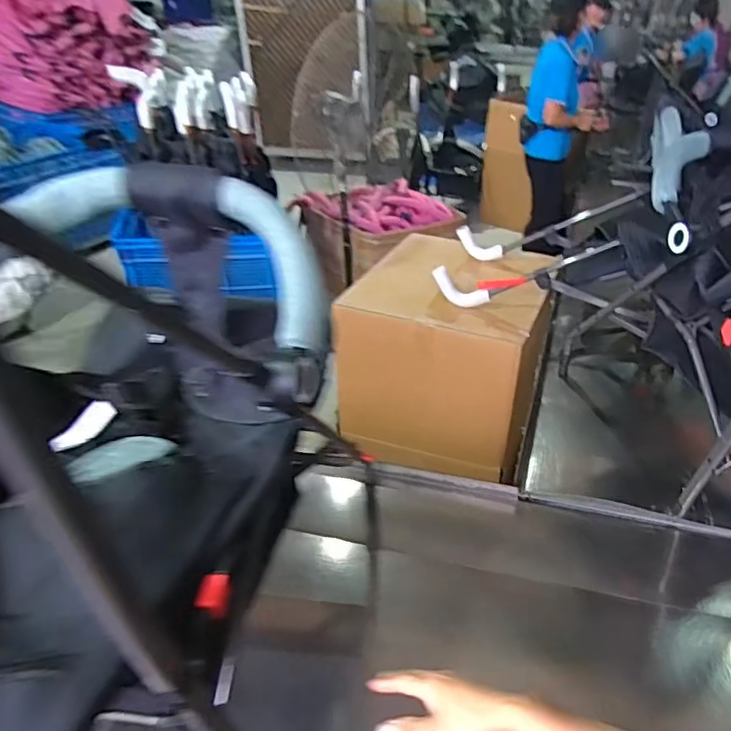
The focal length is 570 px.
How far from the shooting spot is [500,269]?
2042 millimetres

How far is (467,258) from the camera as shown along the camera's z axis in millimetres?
1969

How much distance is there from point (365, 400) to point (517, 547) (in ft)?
2.89

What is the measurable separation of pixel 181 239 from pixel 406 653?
0.67 metres

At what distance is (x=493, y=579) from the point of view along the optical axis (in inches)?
37.48

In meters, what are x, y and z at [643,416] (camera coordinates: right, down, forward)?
(0.768, 0.140, 1.461)

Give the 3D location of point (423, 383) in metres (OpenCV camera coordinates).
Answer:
(0.192, 0.066, 1.780)

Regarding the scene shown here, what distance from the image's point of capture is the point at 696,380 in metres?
1.04

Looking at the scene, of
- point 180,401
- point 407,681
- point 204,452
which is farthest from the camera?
point 180,401

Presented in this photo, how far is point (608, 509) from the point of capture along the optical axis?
1.05 m

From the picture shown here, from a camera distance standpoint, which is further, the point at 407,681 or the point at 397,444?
the point at 397,444

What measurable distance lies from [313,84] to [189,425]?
1.93 meters

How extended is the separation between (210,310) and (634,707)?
88.6 cm

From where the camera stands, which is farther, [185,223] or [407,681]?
[185,223]

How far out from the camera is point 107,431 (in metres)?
0.75

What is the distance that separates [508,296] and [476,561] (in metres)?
0.90

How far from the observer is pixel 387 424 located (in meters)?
1.93

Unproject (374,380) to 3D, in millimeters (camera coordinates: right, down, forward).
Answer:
(44, 59, 1827)

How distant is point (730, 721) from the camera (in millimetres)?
717

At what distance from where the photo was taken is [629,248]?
118.2 cm

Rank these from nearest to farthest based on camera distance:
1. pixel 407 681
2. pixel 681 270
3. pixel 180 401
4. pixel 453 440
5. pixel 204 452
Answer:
pixel 407 681
pixel 204 452
pixel 180 401
pixel 681 270
pixel 453 440

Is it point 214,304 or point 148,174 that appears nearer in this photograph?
point 148,174

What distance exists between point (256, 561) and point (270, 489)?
85mm
